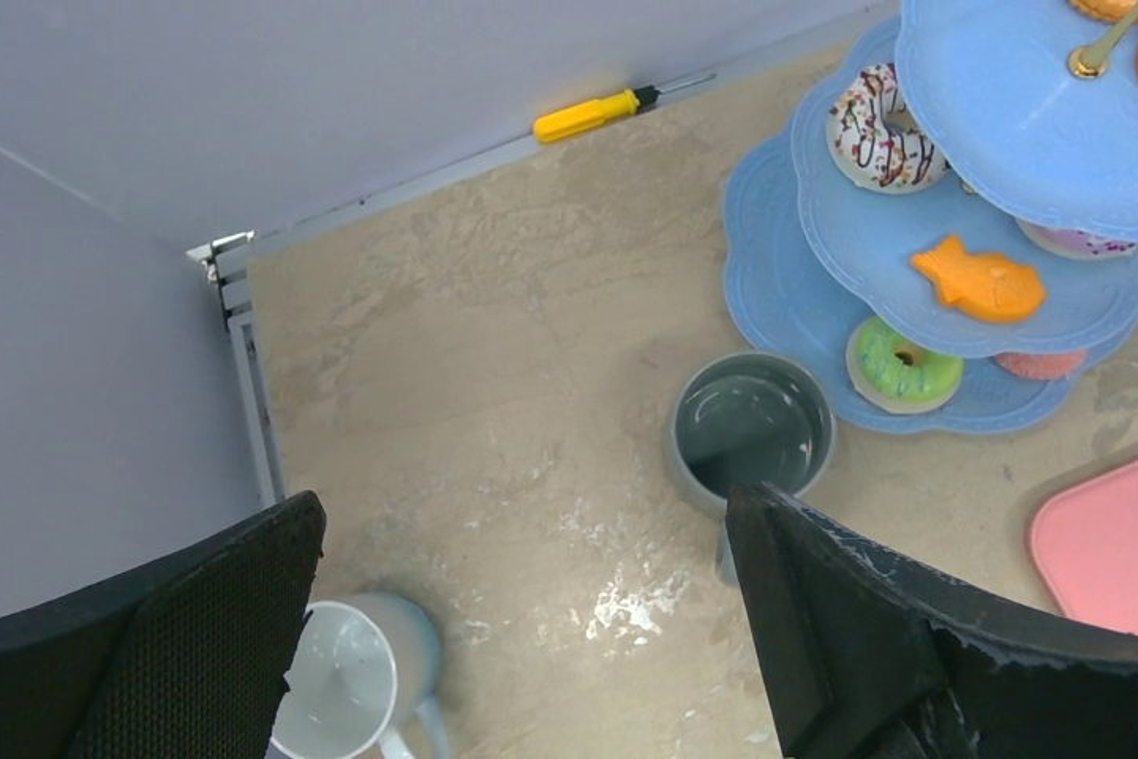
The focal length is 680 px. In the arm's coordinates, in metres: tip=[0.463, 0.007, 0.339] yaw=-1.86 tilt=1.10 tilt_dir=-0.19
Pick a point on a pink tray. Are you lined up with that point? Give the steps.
Pink tray: pixel (1130, 533)
Going straight down, the gripper lands at: (639, 546)
Gap right in the image: about 0.299 m
Gap up in the image: about 0.006 m
Image right, in the arm's axes = (cos(yaw), sin(yaw)) = (cos(-1.86), sin(-1.86)) = (-0.285, -0.958)
Image up, in the arm's axes = (-sin(yaw), cos(yaw)) = (0.958, -0.285)
Move = gap right * image right + gap up * image up = 0.299 * (-0.285, -0.958) + 0.006 * (0.958, -0.285) = (-0.079, -0.288) m
New position = tip + move = (0.463, 0.007) + (-0.079, -0.288) = (0.384, -0.281) m
Distance to move = sqrt((-0.079)^2 + (-0.288)^2) = 0.299 m
Lined up (within 0.02 m)? 0.299 >= 0.02, so no
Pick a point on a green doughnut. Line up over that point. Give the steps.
Green doughnut: pixel (912, 375)
Going straight down, the gripper lands at: (639, 546)
Gap right in the image: about 0.170 m
Gap up in the image: about 0.099 m
Image right, in the arm's axes = (cos(yaw), sin(yaw)) = (cos(-1.86), sin(-1.86)) = (-0.285, -0.958)
Image up, in the arm's axes = (-sin(yaw), cos(yaw)) = (0.958, -0.285)
Move = gap right * image right + gap up * image up = 0.170 * (-0.285, -0.958) + 0.099 * (0.958, -0.285) = (0.046, -0.191) m
New position = tip + move = (0.463, 0.007) + (0.046, -0.191) = (0.509, -0.184) m
Distance to move = sqrt(0.046^2 + (-0.191)^2) = 0.196 m
Lined up to begin with (within 0.02 m)? 0.196 >= 0.02, so no
